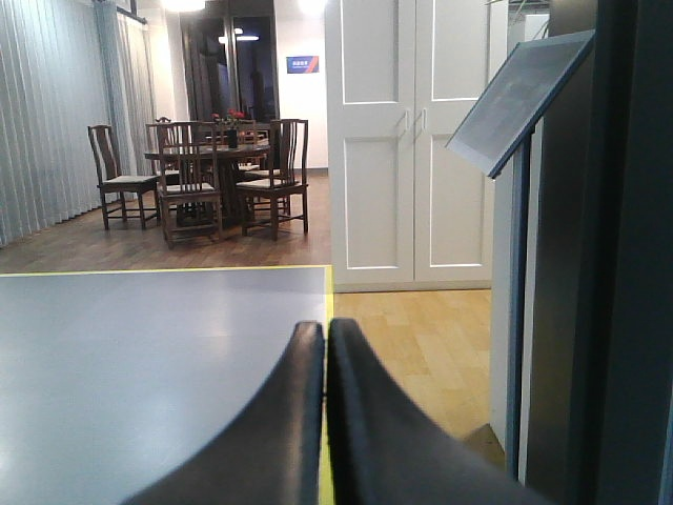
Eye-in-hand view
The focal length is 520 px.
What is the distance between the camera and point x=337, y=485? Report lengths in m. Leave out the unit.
0.101
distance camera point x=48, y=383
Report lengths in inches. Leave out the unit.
88.9
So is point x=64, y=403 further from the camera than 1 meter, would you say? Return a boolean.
true
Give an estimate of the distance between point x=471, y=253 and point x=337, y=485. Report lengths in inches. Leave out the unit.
124.5
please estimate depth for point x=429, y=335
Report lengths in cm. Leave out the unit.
258.0
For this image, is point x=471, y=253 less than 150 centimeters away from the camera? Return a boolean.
false
